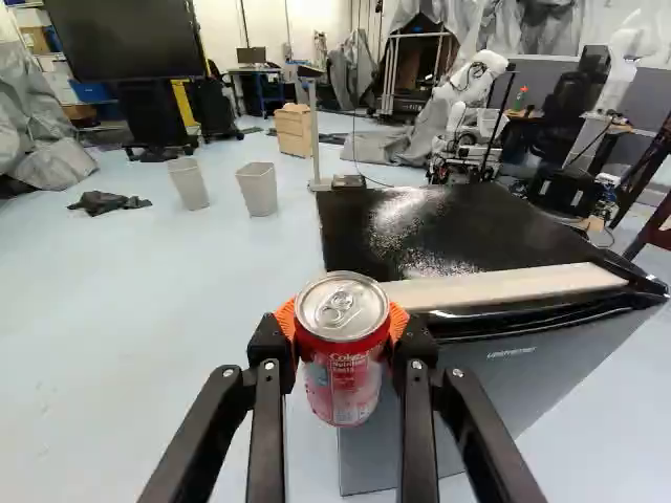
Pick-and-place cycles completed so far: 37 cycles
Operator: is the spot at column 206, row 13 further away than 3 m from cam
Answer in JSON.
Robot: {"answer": true}
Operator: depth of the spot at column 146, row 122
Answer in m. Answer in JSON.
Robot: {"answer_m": 3.29}
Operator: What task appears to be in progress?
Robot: Gripping and moving a drink can
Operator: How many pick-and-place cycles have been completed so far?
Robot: So far, 37 cycles have been completed.
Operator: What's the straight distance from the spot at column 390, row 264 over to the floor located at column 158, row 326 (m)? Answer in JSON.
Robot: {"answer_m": 1.38}
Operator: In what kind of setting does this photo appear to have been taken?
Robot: An indoor laboratory or workshop
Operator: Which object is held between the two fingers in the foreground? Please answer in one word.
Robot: Can
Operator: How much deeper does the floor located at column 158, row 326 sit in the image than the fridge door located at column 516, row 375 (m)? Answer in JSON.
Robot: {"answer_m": 0.87}
